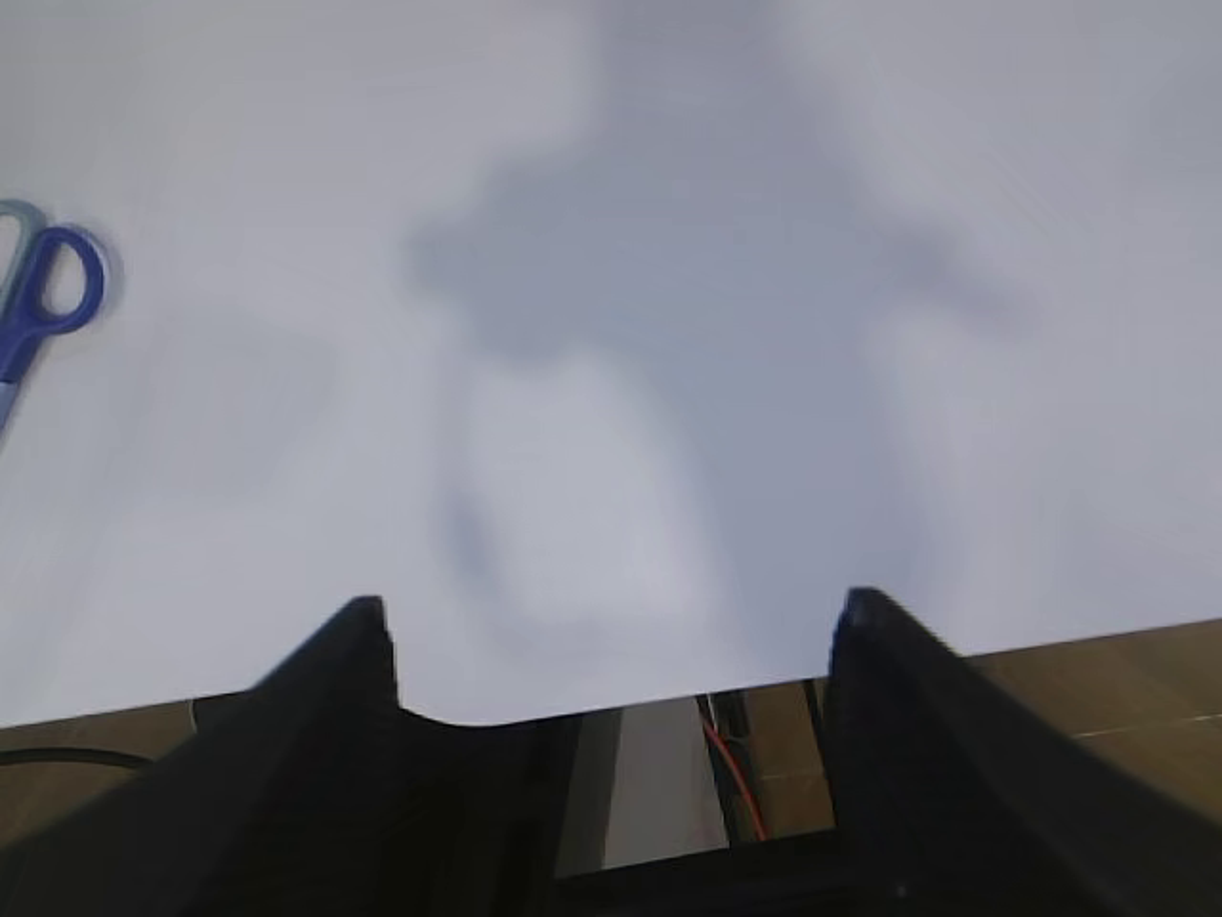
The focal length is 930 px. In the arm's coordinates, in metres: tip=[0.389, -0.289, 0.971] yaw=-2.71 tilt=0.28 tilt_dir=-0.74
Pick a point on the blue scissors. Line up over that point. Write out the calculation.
Blue scissors: pixel (27, 323)
Where the gripper would land: (658, 409)
Error right in the image: about -0.204 m
Error up in the image: about 0.027 m
Image right, in the arm's axes = (cos(yaw), sin(yaw)) = (cos(-2.71), sin(-2.71)) = (-0.908, -0.418)
Image up, in the arm's axes = (-sin(yaw), cos(yaw)) = (0.418, -0.908)
Move = error right * image right + error up * image up = -0.204 * (-0.908, -0.418) + 0.027 * (0.418, -0.908) = (0.197, 0.061) m
Target = tip + move = (0.389, -0.289) + (0.197, 0.061) = (0.586, -0.228) m
Distance to move = sqrt(0.197^2 + 0.061^2) = 0.206 m
Lined up already (within 0.02 m)? 0.206 >= 0.02, so no
